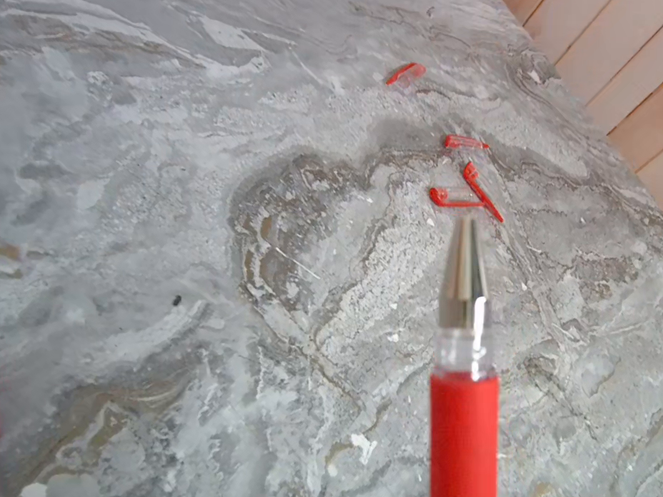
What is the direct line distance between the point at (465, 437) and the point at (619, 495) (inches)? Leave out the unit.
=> 11.3
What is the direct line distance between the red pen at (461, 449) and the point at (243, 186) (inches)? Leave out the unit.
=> 8.7
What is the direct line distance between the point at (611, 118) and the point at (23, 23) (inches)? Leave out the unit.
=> 23.5
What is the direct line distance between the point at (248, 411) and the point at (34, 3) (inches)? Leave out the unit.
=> 8.1
